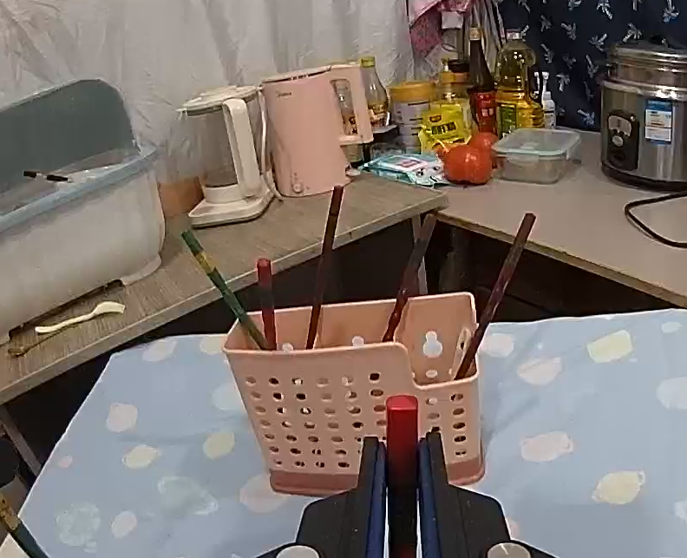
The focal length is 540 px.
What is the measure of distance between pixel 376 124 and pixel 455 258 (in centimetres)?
36.9

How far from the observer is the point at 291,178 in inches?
39.03

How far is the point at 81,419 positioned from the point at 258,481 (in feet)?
0.86

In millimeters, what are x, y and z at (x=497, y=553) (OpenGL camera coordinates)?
(22, -40, -69)

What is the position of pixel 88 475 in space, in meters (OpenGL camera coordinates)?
(-0.272, -0.196, -0.491)

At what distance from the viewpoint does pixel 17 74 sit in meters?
0.79

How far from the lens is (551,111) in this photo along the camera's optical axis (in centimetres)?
120.7

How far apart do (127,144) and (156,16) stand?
0.28 meters

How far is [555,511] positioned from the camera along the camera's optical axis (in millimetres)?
360

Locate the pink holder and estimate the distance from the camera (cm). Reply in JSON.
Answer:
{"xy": [353, 403], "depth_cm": 38.3}

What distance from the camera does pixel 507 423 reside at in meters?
0.46

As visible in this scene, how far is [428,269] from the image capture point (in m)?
1.06

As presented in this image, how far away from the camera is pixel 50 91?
70.9cm

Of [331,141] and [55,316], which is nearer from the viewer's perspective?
[55,316]

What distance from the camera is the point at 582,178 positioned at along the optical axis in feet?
3.14

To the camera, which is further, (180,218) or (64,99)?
(180,218)

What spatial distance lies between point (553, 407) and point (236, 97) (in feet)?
2.35

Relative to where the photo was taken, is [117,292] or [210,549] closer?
[210,549]
